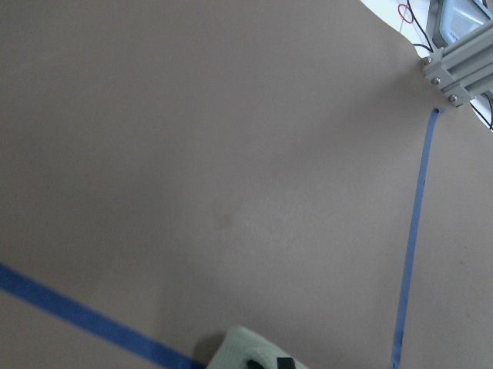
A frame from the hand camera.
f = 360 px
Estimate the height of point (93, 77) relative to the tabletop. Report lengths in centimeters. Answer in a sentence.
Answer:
It's 0.0cm up.
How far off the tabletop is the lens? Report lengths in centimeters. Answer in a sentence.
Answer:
It's 21.6cm up.
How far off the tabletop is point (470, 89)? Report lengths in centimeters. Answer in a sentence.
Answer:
It's 3.2cm up.
